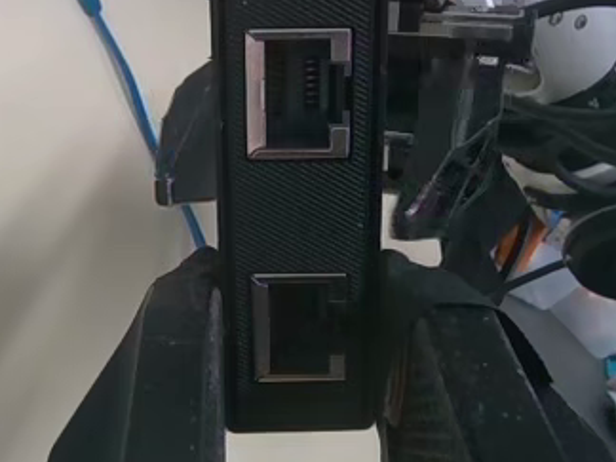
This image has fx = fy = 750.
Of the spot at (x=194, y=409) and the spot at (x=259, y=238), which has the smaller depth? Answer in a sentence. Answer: Of the spot at (x=194, y=409) and the spot at (x=259, y=238), the one in front from the camera's view is the spot at (x=194, y=409).
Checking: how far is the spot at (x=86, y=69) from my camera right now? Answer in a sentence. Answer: The camera depth at the spot at (x=86, y=69) is 16.6 inches.
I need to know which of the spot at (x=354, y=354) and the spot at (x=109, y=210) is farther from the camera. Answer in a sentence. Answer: Measured from the camera, the farther of the spot at (x=354, y=354) and the spot at (x=109, y=210) is the spot at (x=109, y=210).
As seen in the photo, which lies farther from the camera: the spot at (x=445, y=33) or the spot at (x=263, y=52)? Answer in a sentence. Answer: In this photo, of the spot at (x=445, y=33) and the spot at (x=263, y=52), the more distant one is the spot at (x=445, y=33).
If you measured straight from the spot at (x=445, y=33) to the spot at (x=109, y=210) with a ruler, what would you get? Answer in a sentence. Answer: The distance of the spot at (x=445, y=33) from the spot at (x=109, y=210) is about 7.8 inches.
